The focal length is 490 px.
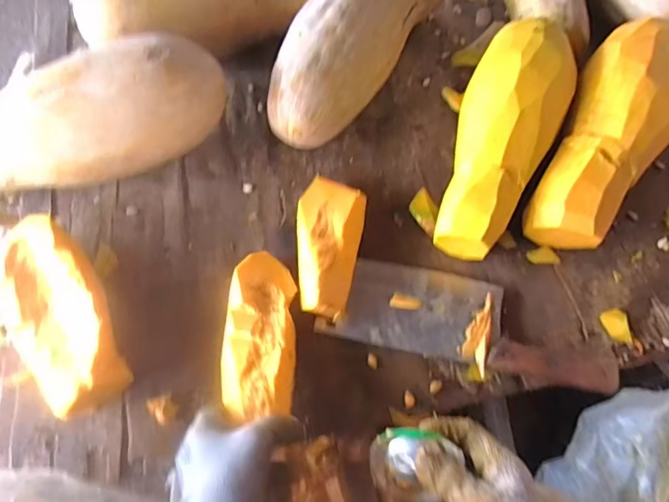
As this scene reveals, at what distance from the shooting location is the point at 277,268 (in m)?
0.53

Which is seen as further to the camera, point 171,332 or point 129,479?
point 171,332

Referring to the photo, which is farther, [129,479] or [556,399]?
[556,399]

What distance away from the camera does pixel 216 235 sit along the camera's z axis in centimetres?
56.0

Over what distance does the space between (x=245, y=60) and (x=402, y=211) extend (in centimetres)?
32.4

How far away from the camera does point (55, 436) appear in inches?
17.75

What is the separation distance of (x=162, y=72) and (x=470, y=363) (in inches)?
16.95

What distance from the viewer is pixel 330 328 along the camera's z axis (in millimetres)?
506

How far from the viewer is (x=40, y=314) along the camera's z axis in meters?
0.48

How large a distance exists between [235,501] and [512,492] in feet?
0.62

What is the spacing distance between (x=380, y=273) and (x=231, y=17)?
37.4cm

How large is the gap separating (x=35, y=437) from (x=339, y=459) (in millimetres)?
305

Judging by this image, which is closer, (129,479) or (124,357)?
(129,479)

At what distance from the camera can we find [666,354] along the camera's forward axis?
508mm

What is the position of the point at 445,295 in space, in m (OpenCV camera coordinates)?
(0.119, 0.048, 0.525)

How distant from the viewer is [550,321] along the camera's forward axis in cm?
52.0

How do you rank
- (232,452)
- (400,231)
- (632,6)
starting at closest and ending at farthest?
(232,452) → (400,231) → (632,6)

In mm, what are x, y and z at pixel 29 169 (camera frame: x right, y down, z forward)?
(-330, -88, 519)

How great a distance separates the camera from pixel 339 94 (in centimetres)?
54.5

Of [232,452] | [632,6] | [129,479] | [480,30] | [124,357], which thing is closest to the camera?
[232,452]

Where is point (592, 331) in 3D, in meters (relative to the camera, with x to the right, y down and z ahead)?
(0.271, 0.085, 0.517)

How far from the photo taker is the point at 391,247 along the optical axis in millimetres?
563

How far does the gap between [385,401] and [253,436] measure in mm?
163
